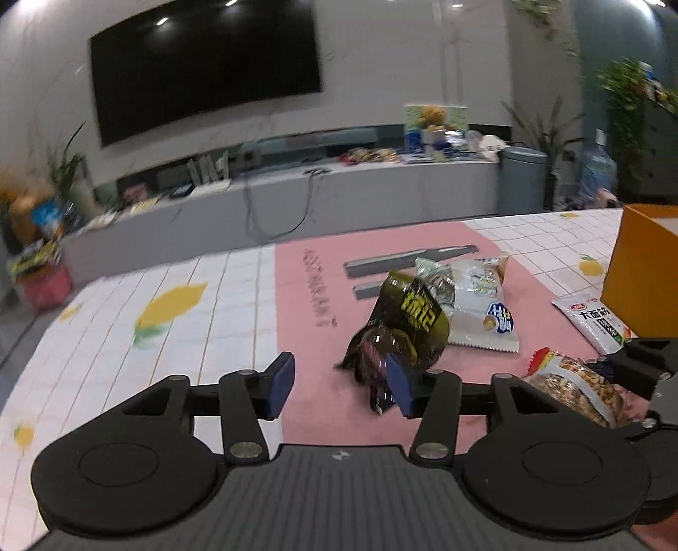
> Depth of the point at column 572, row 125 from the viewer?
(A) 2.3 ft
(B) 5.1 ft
(B)
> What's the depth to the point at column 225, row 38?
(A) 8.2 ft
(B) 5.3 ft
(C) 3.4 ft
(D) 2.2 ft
(C)
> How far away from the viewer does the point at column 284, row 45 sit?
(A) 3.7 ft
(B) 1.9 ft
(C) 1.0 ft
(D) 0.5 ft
(A)
